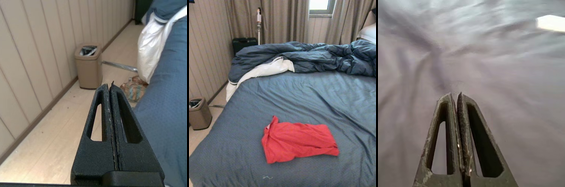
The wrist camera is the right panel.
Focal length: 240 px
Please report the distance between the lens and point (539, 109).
36.2 centimetres.

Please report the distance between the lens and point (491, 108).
34.7 centimetres.

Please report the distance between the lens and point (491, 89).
38.1 centimetres.

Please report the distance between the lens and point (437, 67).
39.3 centimetres.

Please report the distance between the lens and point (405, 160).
27.8 centimetres.

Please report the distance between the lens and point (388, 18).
50.9 centimetres.

